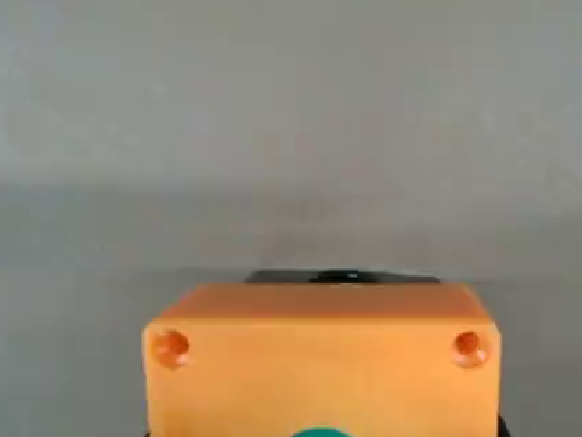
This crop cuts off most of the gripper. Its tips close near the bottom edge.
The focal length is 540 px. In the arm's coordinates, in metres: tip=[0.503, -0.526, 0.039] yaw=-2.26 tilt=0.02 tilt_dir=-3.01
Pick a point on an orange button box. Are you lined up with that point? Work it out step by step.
Orange button box: pixel (322, 397)
Going straight down, the gripper lands at: (336, 426)
Gap right in the picture ≈ -0.001 m
Gap up in the picture ≈ 0.025 m
Picture right, in the arm's axes = (cos(yaw), sin(yaw)) = (cos(-2.26), sin(-2.26)) = (-0.636, -0.772)
Picture up, in the arm's axes = (-sin(yaw), cos(yaw)) = (0.772, -0.636)
Move = gap right · picture right + gap up · picture up = -0.001 · (-0.636, -0.772) + 0.025 · (0.772, -0.636) = (0.020, -0.015) m
New position = tip + move = (0.503, -0.526) + (0.020, -0.015) = (0.523, -0.541) m
Length of the move = √(0.020² + (-0.015)²) = 0.025 m
Lined up (within 0.02 m)? 0.025 ≥ 0.02, so no
